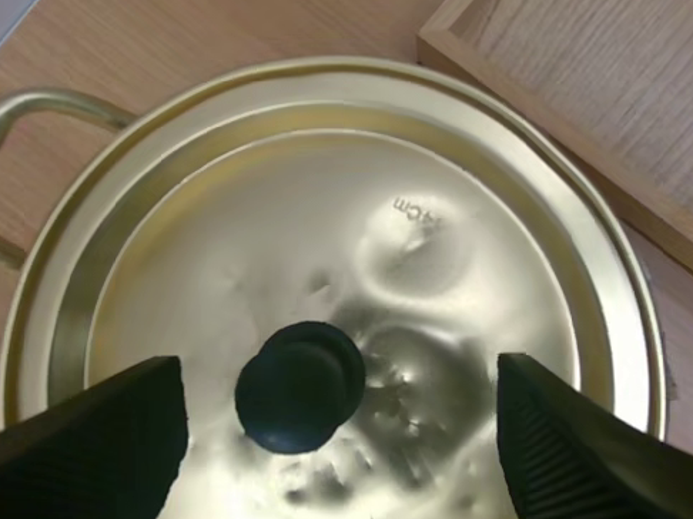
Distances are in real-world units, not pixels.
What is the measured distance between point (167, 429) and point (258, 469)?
3.4 cm

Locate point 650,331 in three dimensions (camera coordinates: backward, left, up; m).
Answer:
(-0.129, -0.074, -0.018)

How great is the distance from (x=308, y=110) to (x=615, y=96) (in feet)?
0.397

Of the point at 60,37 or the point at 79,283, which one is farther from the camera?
the point at 60,37

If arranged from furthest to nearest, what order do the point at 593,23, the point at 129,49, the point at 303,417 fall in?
the point at 129,49 → the point at 593,23 → the point at 303,417

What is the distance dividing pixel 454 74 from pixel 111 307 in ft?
0.451

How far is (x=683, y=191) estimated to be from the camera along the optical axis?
18.9 cm

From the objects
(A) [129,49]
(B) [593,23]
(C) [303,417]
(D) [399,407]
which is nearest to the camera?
(C) [303,417]

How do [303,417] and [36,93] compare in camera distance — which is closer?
[303,417]

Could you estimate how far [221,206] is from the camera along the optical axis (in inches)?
6.05

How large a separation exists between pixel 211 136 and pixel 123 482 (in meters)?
0.089

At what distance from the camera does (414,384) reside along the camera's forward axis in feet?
0.453

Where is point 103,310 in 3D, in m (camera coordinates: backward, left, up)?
(-0.158, 0.066, -0.014)

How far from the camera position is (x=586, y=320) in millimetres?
134

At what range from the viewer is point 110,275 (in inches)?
6.20

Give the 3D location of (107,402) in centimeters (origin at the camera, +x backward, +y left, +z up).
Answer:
(-9.5, 3.9, -2.3)

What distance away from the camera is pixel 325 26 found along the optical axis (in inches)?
8.81

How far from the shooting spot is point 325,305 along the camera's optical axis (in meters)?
0.143

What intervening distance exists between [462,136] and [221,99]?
65 millimetres

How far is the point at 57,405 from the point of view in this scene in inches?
3.75

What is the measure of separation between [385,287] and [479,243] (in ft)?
0.088

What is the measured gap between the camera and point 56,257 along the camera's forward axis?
0.155 metres

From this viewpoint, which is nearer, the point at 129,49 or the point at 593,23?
the point at 593,23
